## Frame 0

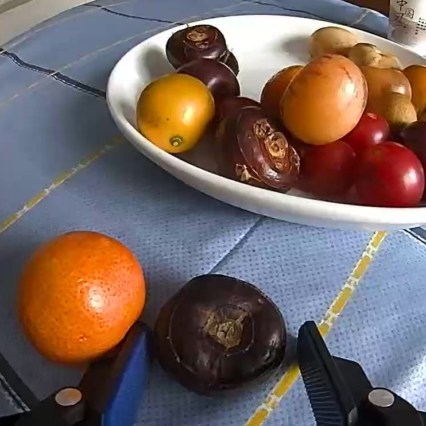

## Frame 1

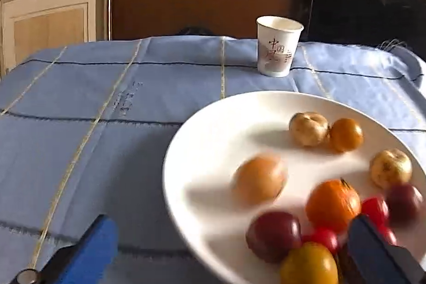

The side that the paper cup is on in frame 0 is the right.
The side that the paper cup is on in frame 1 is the right.
